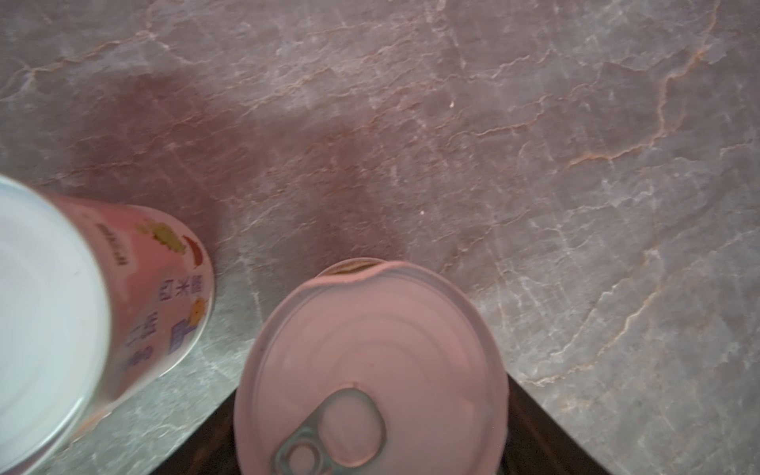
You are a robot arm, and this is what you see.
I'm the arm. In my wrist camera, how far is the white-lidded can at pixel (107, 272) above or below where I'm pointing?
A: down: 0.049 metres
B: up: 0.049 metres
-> B
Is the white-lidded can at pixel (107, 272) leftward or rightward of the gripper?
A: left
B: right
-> A
